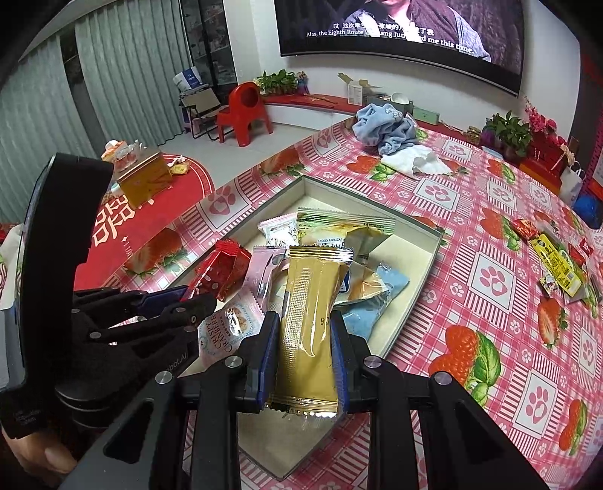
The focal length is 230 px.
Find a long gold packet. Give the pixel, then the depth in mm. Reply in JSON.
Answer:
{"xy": [313, 302], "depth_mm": 120}

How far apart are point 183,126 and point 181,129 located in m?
0.038

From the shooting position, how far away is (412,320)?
21.1 cm

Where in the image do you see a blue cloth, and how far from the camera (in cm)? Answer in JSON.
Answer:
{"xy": [384, 128], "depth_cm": 37.6}

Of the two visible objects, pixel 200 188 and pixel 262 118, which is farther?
pixel 262 118

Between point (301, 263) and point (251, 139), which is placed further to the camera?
point (251, 139)

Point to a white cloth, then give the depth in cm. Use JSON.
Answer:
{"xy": [415, 160], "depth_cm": 35.0}

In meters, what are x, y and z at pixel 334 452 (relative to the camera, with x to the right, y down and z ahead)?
(0.026, 0.162, 0.142)

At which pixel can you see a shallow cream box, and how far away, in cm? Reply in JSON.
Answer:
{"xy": [422, 241], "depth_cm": 25.7}

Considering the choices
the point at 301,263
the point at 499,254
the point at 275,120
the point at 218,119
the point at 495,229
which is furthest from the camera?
the point at 275,120

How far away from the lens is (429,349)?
189mm

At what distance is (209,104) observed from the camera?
1.951 meters

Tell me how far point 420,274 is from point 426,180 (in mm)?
210

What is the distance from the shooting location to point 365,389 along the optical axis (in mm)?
68

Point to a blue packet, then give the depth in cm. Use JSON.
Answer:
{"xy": [373, 302], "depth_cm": 20.9}

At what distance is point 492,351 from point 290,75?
2.286 metres

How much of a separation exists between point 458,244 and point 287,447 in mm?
305

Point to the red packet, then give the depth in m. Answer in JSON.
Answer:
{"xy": [226, 268], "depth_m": 0.190}

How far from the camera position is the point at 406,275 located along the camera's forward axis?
24.2cm

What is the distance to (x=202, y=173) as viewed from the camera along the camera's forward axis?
2.186 ft

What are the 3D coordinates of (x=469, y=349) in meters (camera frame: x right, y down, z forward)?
(0.169, 0.093, 0.180)

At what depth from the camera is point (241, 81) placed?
1.788 m

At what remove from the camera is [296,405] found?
0.301 ft
